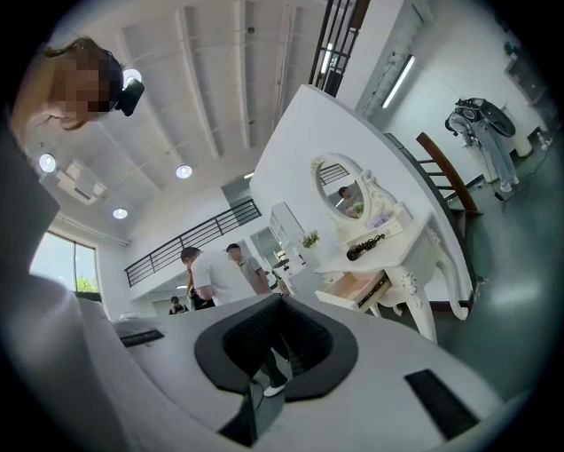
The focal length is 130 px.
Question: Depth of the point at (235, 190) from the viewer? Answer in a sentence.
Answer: The depth is 5.13 m.

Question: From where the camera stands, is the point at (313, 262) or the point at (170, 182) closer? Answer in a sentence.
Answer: I'd say the point at (313, 262).

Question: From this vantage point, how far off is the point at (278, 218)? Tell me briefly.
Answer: 2.19 m or so.

